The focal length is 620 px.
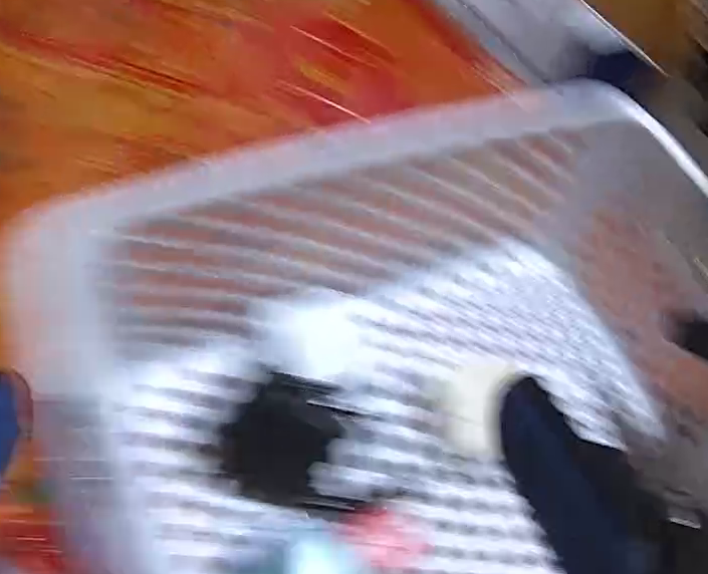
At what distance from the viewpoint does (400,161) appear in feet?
0.827

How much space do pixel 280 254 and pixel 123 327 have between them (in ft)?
0.243

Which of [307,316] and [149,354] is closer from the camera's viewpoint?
[149,354]

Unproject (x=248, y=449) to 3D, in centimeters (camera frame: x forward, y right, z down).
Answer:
(25.2, -4.2, 6.9)

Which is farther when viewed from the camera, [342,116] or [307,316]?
[342,116]

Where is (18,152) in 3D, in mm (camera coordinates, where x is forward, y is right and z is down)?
(349, -215, -84)

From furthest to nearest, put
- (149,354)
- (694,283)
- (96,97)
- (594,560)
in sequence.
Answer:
1. (96,97)
2. (694,283)
3. (149,354)
4. (594,560)

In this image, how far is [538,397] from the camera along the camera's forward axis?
101 mm

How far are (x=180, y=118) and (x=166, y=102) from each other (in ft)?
0.063

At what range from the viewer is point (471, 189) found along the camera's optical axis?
0.299 metres

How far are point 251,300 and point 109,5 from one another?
1.093 ft

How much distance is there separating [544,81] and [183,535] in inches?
18.66

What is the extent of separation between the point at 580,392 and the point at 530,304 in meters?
0.062

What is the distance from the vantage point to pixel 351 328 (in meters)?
0.325

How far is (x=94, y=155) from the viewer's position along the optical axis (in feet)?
1.191

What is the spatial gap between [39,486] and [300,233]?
170 millimetres

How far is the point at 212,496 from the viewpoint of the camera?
0.261 metres

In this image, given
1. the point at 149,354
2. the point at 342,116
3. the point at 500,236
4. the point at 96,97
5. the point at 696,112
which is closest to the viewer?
the point at 149,354

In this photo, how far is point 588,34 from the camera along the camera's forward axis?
67.9cm

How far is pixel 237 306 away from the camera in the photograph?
0.280 metres

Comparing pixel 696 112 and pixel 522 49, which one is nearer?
pixel 522 49

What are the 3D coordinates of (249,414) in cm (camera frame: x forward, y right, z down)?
(25.3, -4.2, 5.4)

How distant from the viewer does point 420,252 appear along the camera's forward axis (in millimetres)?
322
